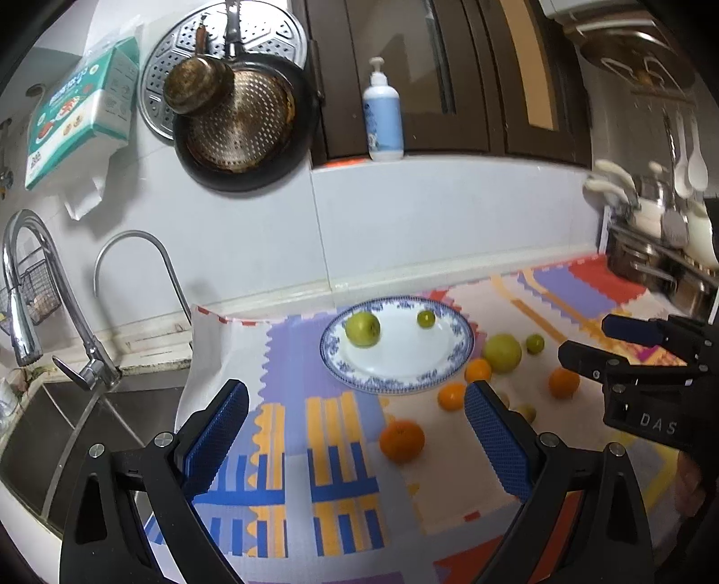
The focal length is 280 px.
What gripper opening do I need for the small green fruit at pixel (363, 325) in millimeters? approx. 50mm
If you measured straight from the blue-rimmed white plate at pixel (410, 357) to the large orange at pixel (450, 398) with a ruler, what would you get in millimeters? approx. 103mm
